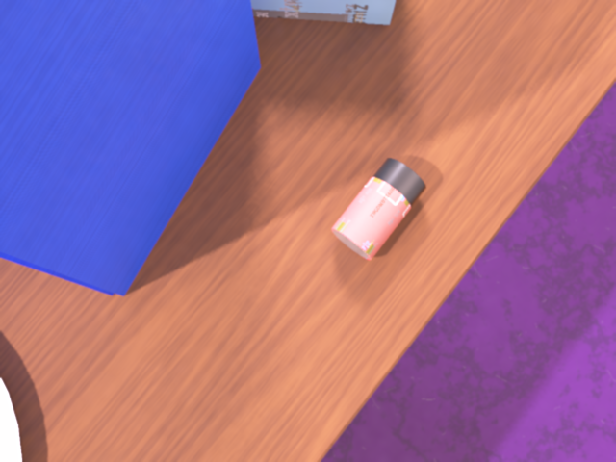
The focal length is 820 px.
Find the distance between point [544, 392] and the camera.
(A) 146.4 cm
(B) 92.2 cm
(A)
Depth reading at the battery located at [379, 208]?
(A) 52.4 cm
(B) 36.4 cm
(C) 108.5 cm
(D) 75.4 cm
(A)
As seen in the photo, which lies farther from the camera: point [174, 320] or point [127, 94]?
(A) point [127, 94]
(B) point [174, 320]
(B)
